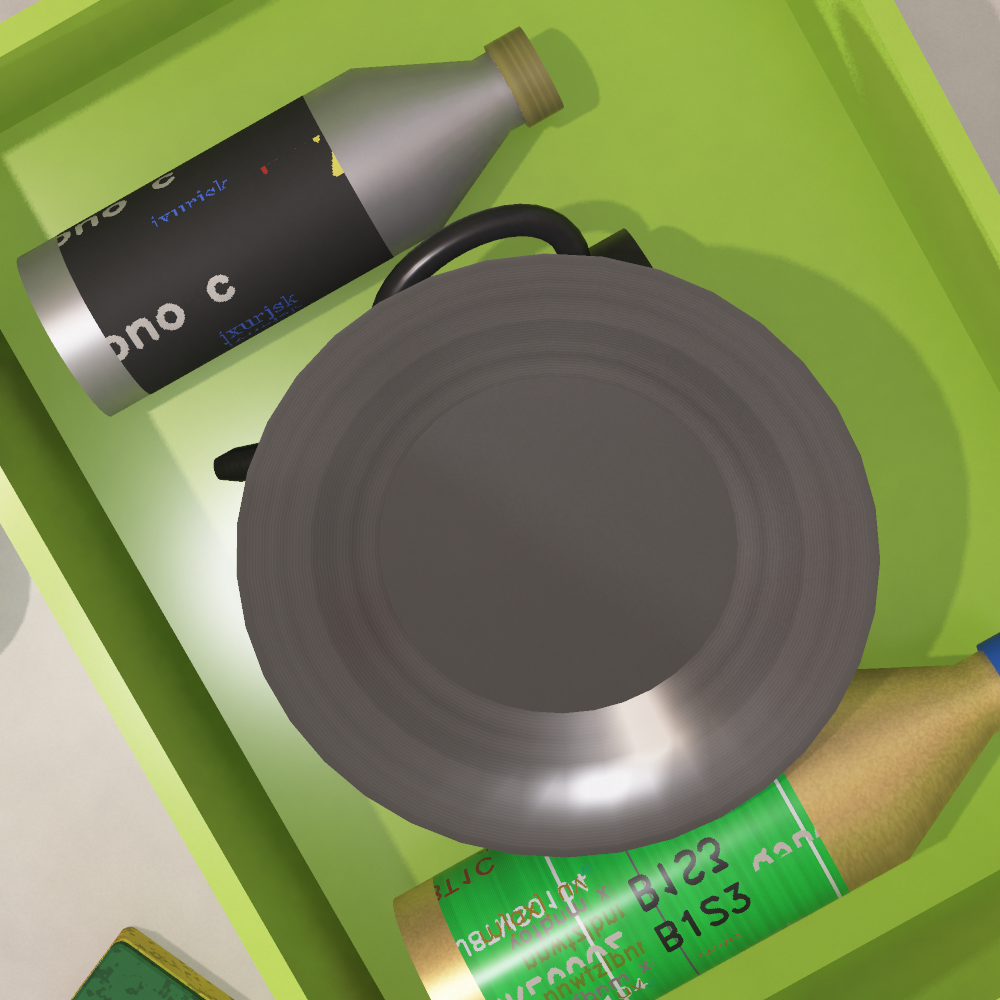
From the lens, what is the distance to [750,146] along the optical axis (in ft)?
2.776

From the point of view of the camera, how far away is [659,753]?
2.572ft

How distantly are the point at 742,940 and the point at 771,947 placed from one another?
62 mm

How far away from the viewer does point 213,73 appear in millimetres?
844

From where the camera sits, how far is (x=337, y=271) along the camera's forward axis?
0.804 metres

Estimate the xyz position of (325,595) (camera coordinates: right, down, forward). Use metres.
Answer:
(-0.053, 0.029, 0.772)

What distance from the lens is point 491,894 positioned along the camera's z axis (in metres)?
0.804

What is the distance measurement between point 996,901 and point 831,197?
240 mm

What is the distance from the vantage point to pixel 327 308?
84.9cm

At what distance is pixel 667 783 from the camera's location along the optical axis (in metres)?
0.783

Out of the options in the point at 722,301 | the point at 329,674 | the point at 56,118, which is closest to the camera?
the point at 722,301

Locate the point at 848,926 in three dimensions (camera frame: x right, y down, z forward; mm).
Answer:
(119, 146, 864)

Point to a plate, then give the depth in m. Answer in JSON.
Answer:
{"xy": [557, 555], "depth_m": 0.772}

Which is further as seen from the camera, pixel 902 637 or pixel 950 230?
pixel 902 637

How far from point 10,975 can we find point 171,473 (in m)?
0.182

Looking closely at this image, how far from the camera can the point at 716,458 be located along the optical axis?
2.490ft

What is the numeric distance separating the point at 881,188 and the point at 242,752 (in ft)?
0.944

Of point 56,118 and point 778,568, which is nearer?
point 778,568
